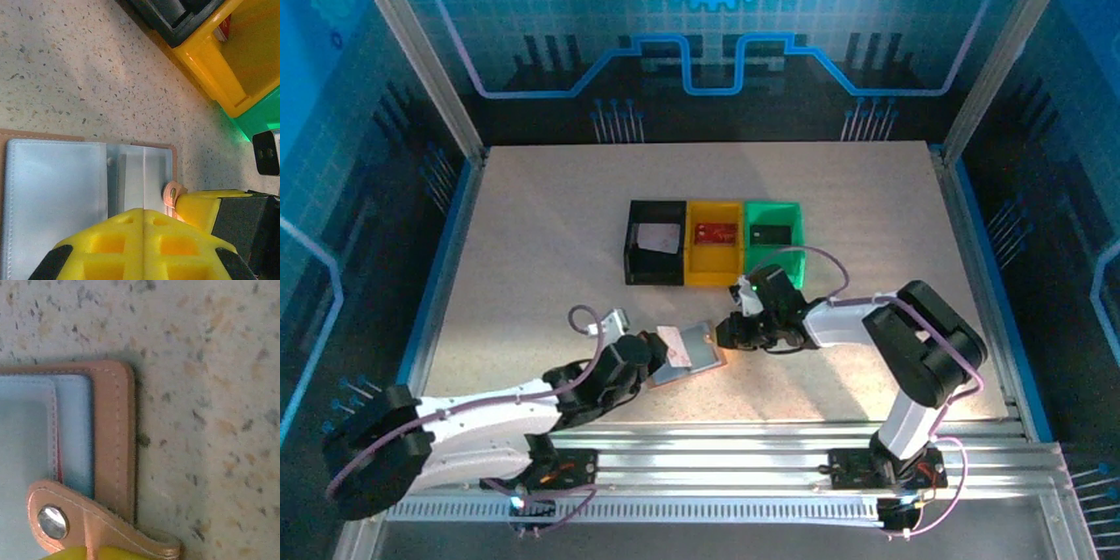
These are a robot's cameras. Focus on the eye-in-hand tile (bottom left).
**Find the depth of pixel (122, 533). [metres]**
approx. 0.085 m

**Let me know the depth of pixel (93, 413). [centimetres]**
approx. 9.4 cm

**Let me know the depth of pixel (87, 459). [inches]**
approx. 3.7 in

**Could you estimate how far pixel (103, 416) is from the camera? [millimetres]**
approx. 92 mm

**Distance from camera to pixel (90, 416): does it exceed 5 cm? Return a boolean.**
true

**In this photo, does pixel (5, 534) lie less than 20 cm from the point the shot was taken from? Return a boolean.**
true

